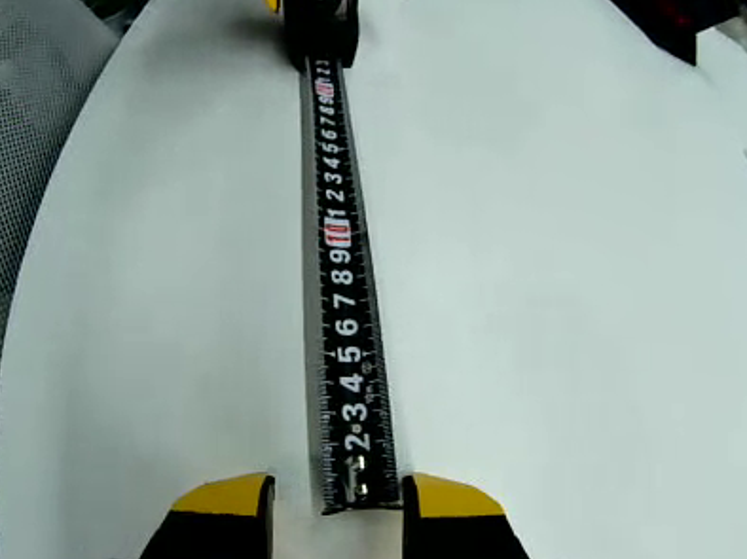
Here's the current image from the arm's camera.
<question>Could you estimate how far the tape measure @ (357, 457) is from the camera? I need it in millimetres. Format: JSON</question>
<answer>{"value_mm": 121}</answer>
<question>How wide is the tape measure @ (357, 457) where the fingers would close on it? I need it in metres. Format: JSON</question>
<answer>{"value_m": 0.025}</answer>
